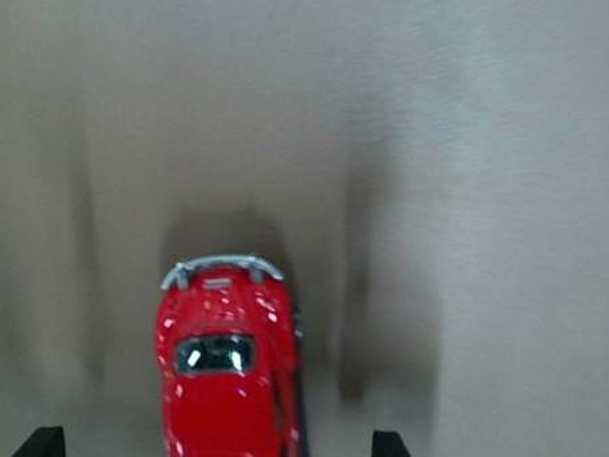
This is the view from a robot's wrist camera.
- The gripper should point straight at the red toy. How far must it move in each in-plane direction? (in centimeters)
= right: 0.2, then up: 4.2
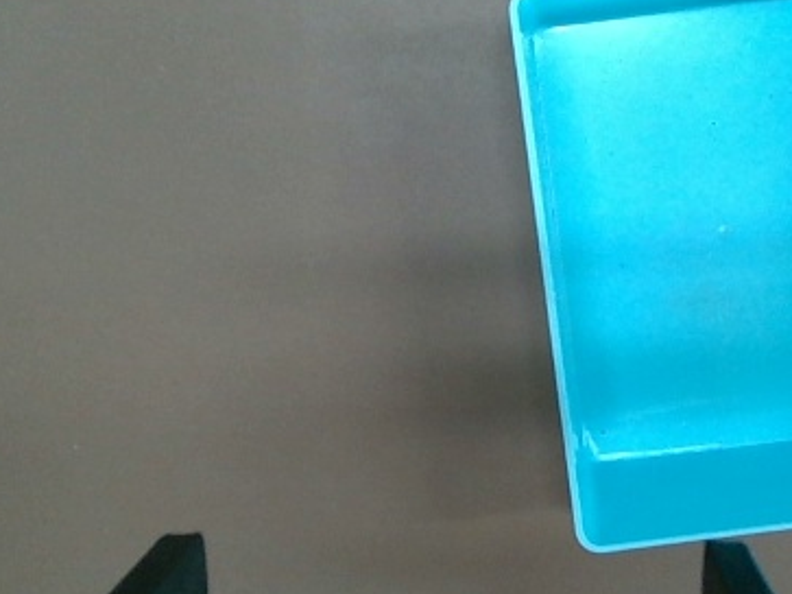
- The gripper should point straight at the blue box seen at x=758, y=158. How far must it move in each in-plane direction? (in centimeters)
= right: 16.8, then up: 7.7
